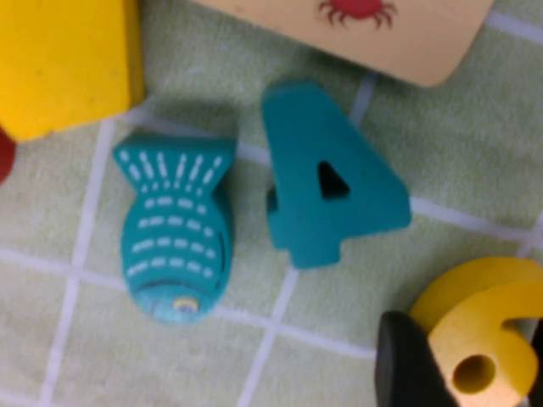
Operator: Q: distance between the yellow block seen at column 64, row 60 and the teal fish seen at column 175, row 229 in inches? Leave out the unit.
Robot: 1.6
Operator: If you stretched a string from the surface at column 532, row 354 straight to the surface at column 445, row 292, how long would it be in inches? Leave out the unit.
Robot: 0.9
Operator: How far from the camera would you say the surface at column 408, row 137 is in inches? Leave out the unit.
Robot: 4.8
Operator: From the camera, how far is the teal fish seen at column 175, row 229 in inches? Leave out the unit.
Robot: 4.6
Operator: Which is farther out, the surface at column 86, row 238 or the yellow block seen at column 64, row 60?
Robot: surface at column 86, row 238
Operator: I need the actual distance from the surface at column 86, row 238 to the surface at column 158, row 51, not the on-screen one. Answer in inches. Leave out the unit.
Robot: 2.0
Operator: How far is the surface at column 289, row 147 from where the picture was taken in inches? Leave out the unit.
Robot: 4.3
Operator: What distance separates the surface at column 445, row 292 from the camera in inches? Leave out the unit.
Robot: 4.8
